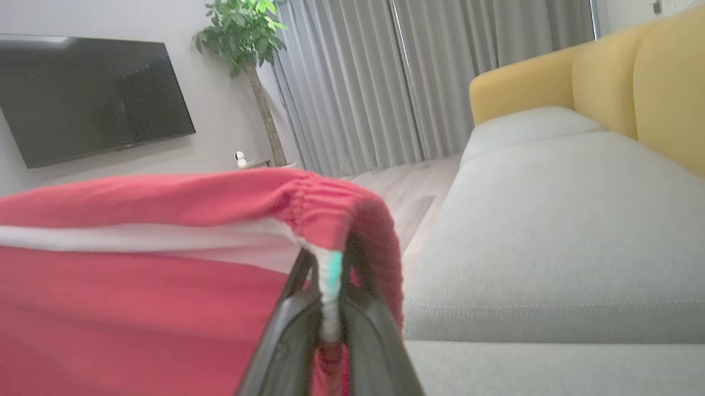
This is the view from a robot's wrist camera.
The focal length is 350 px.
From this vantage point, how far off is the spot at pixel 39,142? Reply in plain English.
In this image, the depth of the spot at pixel 39,142 is roughly 5.7 feet.
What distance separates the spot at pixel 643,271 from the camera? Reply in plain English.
Measured from the camera, the spot at pixel 643,271 is 1.5 feet away.
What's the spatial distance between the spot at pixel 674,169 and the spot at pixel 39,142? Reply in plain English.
In the real scene, the spot at pixel 674,169 and the spot at pixel 39,142 are separated by 8.4 feet, point to point.
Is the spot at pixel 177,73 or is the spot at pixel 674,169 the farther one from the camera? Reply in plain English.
Of the spot at pixel 177,73 and the spot at pixel 674,169, the more remote from the camera is the spot at pixel 177,73.
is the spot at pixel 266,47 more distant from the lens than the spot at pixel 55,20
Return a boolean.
true
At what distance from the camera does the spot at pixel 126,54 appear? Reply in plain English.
The distance between the lens and the spot at pixel 126,54 is 7.5 feet.
